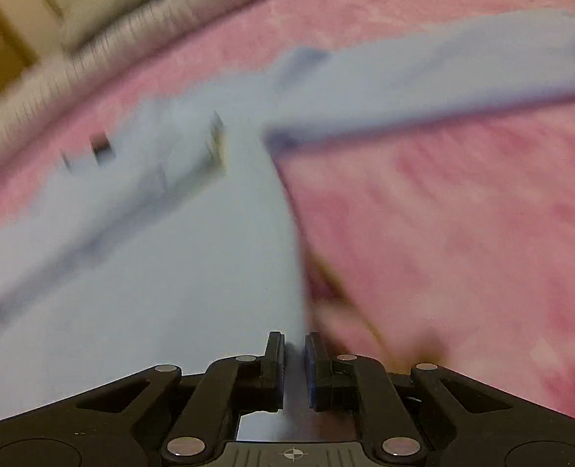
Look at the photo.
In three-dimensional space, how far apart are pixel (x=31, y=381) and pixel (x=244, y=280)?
22.8 cm
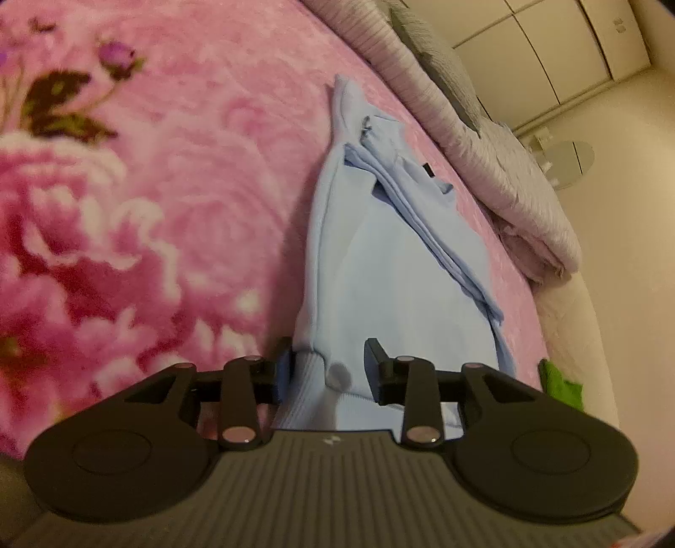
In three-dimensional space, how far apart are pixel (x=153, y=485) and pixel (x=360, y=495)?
3.8 cm
